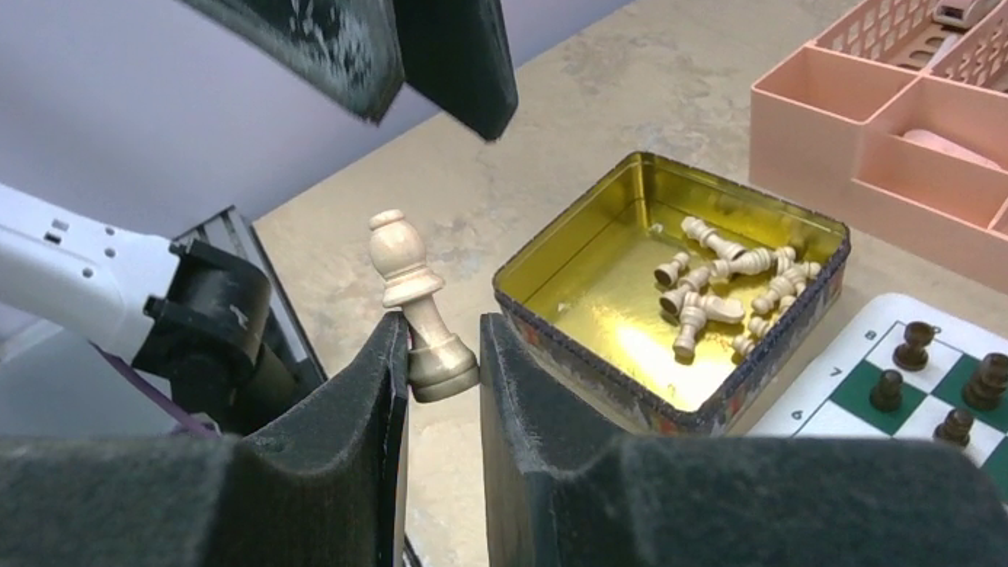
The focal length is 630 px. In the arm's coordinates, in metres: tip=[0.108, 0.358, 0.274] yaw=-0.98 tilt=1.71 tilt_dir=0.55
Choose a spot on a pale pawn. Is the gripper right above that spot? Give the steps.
Pale pawn: at (442, 374)
Where the gripper would land: (445, 326)
Gap right in the picture ≈ 0.001 m
Gap up in the picture ≈ -0.018 m
Picture right, in the arm's axes = (cos(yaw), sin(yaw)) = (cos(-0.98), sin(-0.98)) = (0.557, -0.830)
Picture up, in the arm's axes = (-sin(yaw), cos(yaw)) = (0.830, 0.557)
Move = gap right * picture right + gap up * picture up = 0.001 * (0.557, -0.830) + (-0.018) * (0.830, 0.557) = (-0.014, -0.011) m
Goal = tip + move = (0.108, 0.358) + (-0.014, -0.011) = (0.094, 0.347) m
Distance to move = sqrt((-0.014)^2 + (-0.011)^2) = 0.018 m
Lined up (within 0.02 m)? 0.018 < 0.02, so yes
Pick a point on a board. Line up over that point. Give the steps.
Board: at (824, 410)
Where the gripper would land: (445, 326)
Gap right in the picture ≈ 0.148 m
Gap up in the picture ≈ 0.111 m, after correcting for the viewing angle (in raw pixels, the point is below the landing spot)
Picture right, in the arm's axes = (cos(yaw), sin(yaw)) = (cos(-0.98), sin(-0.98)) = (0.557, -0.830)
Picture up, in the arm's axes = (-sin(yaw), cos(yaw)) = (0.830, 0.557)
Move = gap right * picture right + gap up * picture up = 0.148 * (0.557, -0.830) + 0.111 * (0.830, 0.557) = (0.175, -0.061) m
Goal = tip + move = (0.108, 0.358) + (0.175, -0.061) = (0.283, 0.297) m
Distance to move = sqrt(0.175^2 + (-0.061)^2) = 0.185 m
Lined up to begin with (within 0.02 m)? 0.185 >= 0.02, so no
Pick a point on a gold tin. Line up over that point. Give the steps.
Gold tin: at (575, 288)
Where the gripper would land: (445, 326)
Gap right in the picture ≈ 0.021 m
Gap up in the picture ≈ 0.240 m
Picture right, in the arm's axes = (cos(yaw), sin(yaw)) = (cos(-0.98), sin(-0.98)) = (0.557, -0.830)
Picture up, in the arm's axes = (-sin(yaw), cos(yaw)) = (0.830, 0.557)
Move = gap right * picture right + gap up * picture up = 0.021 * (0.557, -0.830) + 0.240 * (0.830, 0.557) = (0.211, 0.116) m
Goal = tip + move = (0.108, 0.358) + (0.211, 0.116) = (0.319, 0.474) m
Distance to move = sqrt(0.211^2 + 0.116^2) = 0.241 m
Lined up to begin with (within 0.02 m)? 0.241 >= 0.02, so no
